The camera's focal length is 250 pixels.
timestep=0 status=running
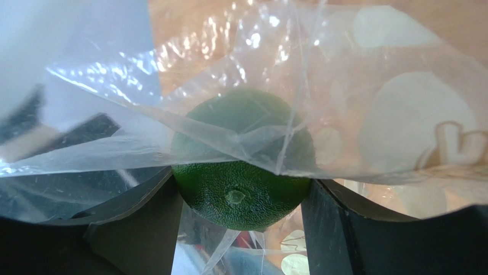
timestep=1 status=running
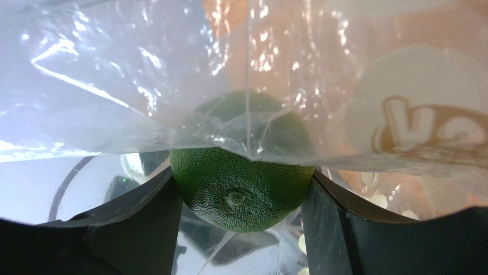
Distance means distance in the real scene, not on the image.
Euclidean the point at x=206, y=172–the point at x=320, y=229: 2 inches
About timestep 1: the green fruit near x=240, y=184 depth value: 4 inches
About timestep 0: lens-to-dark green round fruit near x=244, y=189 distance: 4 inches
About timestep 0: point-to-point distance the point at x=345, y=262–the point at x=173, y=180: 3 inches
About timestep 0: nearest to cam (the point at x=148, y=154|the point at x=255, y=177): the point at x=255, y=177
